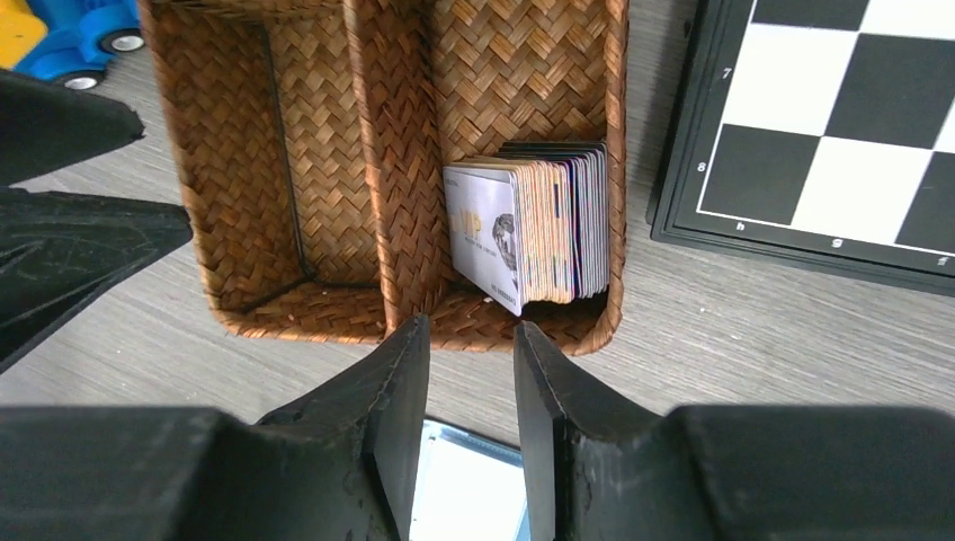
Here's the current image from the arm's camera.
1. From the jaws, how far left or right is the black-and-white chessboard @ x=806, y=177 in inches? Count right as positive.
+5.1
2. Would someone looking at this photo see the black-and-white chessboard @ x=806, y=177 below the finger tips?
no
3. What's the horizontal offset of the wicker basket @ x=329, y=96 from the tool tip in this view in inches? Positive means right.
-3.2
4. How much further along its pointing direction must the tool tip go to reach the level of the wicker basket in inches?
6.4
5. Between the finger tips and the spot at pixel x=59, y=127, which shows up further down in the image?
the finger tips
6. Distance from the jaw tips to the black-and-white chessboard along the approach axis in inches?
2.6
